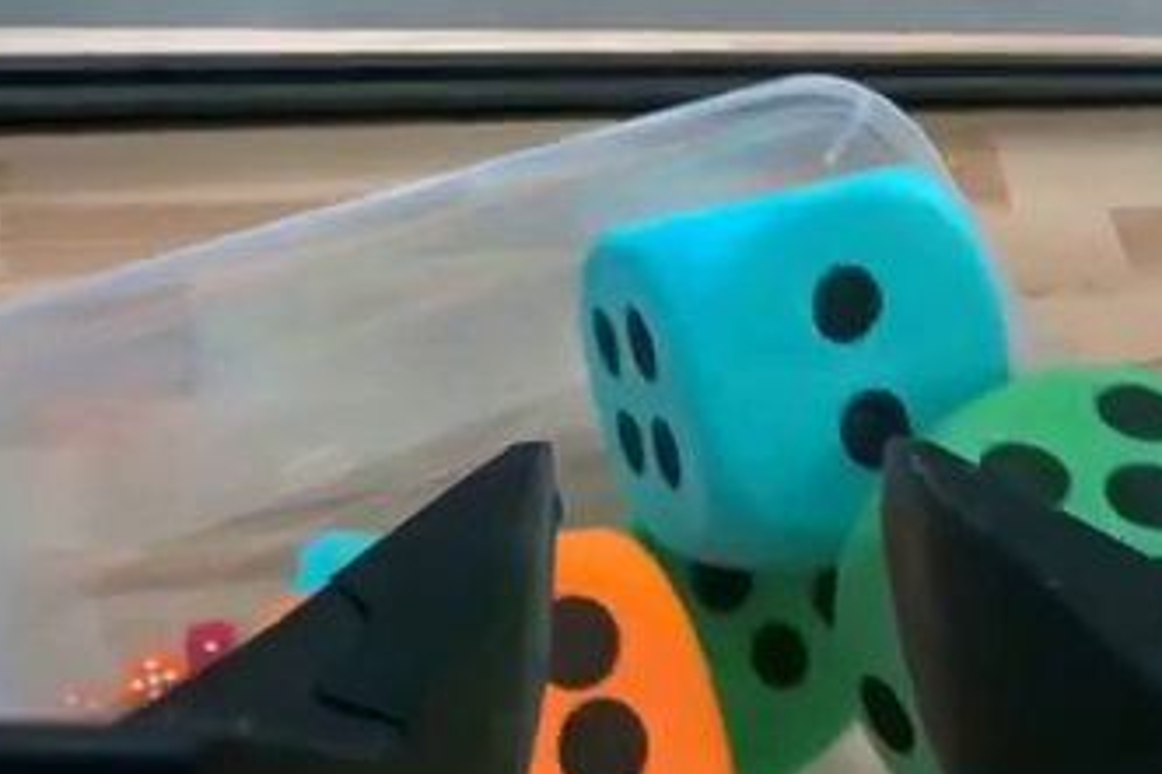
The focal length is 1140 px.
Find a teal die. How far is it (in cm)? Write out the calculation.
Location: (792, 313)
Edges: (765, 197), (843, 550)
Size in pixels = √((843 − 765)² + (550 − 197)²) = 362 px
Actual size ≈ 7.7 cm
Depth = focal length × actual size ÷ size in pixels = 1140 × 7.7 ÷ 362 = 24.2 cm
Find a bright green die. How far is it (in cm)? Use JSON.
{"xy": [1125, 446], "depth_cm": 21.5}
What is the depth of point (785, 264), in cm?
24.2
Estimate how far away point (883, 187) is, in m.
0.251
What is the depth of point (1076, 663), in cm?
7.0
